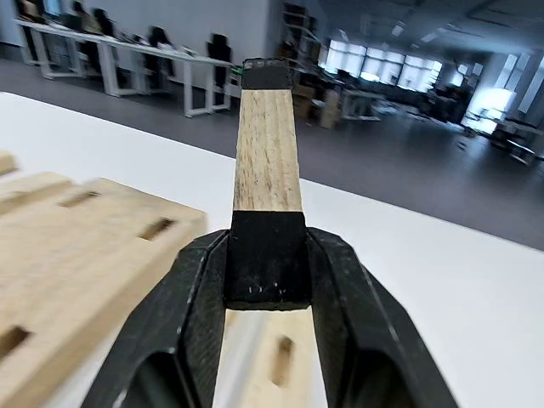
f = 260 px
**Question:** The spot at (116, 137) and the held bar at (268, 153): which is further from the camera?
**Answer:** The spot at (116, 137)

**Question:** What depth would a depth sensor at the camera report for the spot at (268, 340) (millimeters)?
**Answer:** Roughly 175 mm

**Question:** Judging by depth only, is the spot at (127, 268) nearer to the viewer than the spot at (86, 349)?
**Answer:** No

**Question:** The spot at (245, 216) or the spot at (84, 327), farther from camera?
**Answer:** The spot at (84, 327)

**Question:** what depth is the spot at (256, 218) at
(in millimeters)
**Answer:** Roughly 101 mm

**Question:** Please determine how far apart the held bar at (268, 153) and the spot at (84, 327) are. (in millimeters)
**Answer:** Roughly 151 mm

